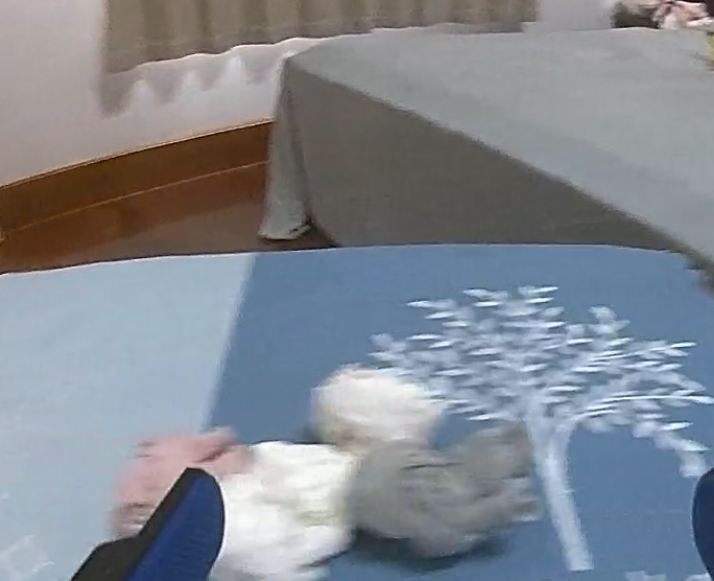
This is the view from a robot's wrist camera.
Question: Estimate how far from the lens the spot at (712, 491) is.
A. 0.159 meters B. 0.095 meters
Answer: B.

Question: How far does the camera sit from the spot at (235, 490)?
A. 0.653 meters B. 0.332 meters C. 0.237 meters D. 0.466 meters
Answer: C.

Question: How far does the camera sit from the spot at (38, 121)?
A. 1.870 meters B. 1.010 meters C. 0.545 meters D. 3.465 meters
Answer: A.

Question: Estimate the real-world distance between the spot at (304, 404) and the spot at (149, 367).
A. 0.046 meters B. 0.106 meters C. 0.070 meters D. 0.030 meters
Answer: B.

Question: Along the viewing direction, how far away is the spot at (149, 367)?
A. 0.267 meters B. 0.189 meters C. 0.531 meters D. 0.376 meters
Answer: D.

Question: In this image, which is closer: the spot at (537, 8) or the spot at (461, 556)?
A. the spot at (537, 8) B. the spot at (461, 556)
Answer: B.

